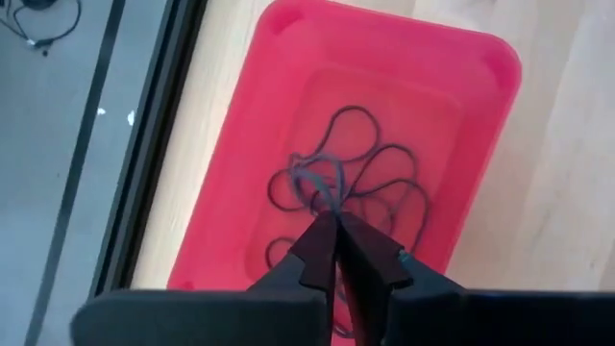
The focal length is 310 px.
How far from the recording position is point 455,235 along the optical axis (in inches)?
7.39

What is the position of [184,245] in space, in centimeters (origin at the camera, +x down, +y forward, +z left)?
(3.7, 16.7, 6.8)

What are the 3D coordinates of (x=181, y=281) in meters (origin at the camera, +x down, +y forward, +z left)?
(0.057, 0.169, 0.071)

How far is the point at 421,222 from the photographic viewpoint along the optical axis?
0.194 meters

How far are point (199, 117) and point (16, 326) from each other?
198.5 centimetres

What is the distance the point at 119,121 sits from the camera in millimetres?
1372

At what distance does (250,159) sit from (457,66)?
0.422ft

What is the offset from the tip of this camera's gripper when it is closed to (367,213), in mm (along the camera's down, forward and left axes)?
(6, 93, -27)

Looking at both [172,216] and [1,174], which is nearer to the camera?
[172,216]

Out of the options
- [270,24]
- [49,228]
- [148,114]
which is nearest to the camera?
[270,24]

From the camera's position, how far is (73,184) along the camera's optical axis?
1.444 m

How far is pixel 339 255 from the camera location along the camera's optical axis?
0.095 metres

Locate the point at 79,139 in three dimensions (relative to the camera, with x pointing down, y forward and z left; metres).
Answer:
(-0.170, 1.447, 1.084)

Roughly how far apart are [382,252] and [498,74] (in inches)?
4.98

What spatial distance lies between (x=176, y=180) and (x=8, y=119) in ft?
6.568

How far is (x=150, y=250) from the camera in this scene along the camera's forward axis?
24.9cm

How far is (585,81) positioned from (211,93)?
24.1cm

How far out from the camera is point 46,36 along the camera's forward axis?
61.06 inches

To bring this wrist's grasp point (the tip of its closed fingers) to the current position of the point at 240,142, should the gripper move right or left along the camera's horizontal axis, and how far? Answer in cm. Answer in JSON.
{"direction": "left", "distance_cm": 5.0}

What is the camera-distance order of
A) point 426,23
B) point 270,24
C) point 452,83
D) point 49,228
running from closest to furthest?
1. point 426,23
2. point 270,24
3. point 452,83
4. point 49,228

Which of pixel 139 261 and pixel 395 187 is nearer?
pixel 395 187

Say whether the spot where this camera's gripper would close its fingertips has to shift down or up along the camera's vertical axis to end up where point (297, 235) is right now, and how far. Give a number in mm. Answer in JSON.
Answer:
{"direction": "down", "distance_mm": 22}

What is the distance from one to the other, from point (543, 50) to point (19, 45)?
224.0 centimetres

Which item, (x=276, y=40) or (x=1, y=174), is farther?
(x=1, y=174)

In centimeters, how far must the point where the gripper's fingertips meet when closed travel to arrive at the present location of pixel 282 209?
10.9

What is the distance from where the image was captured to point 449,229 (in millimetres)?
189

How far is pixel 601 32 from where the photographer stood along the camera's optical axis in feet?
0.566
